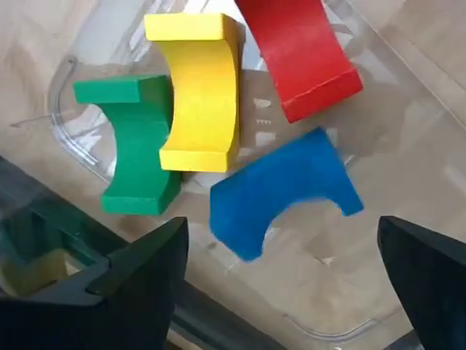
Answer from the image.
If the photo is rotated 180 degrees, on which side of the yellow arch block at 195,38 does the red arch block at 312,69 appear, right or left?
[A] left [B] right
A
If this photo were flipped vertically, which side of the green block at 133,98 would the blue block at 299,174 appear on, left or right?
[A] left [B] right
B
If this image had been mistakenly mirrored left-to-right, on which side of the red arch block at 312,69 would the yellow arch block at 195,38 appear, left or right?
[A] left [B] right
B
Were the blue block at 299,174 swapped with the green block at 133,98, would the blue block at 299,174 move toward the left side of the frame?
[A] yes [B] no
A
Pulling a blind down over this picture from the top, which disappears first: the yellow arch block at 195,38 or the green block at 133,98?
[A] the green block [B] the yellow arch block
B
